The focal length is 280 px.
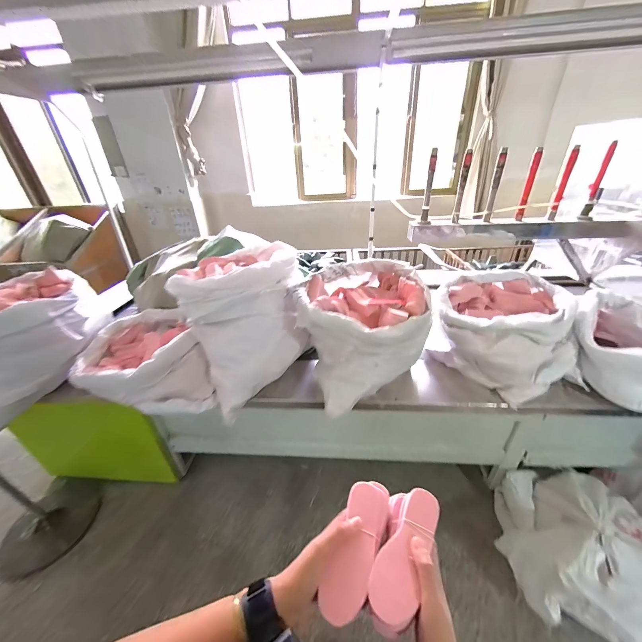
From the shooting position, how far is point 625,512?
3.721ft

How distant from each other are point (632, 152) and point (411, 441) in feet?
5.13

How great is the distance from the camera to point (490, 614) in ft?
3.60

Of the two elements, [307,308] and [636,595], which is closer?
[307,308]

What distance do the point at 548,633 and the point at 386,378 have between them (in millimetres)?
1186

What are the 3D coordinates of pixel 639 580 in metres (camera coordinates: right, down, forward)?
(1.155, 0.941, 1.009)

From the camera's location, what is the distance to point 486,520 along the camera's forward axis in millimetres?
1323

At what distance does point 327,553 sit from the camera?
358 millimetres

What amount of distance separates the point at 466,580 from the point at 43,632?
1.73 metres

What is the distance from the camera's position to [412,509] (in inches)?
15.25

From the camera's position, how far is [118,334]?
1158 mm

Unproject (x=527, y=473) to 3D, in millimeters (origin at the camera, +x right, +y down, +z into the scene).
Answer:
(1013, 746, 1361)

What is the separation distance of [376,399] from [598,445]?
3.941 ft

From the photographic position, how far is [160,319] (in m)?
1.24

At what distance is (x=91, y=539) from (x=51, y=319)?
1.10 meters

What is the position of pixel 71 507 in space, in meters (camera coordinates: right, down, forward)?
(-1.292, 0.968, 1.440)

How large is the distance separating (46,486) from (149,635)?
2.06 metres

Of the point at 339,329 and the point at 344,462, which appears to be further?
the point at 344,462

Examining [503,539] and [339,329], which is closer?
[339,329]

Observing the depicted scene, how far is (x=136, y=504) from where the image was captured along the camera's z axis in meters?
1.48

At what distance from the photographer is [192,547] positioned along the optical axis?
1283 millimetres

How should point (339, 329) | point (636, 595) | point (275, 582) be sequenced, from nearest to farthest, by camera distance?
point (275, 582) < point (339, 329) < point (636, 595)

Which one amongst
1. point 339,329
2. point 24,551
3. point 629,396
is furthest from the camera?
point 24,551
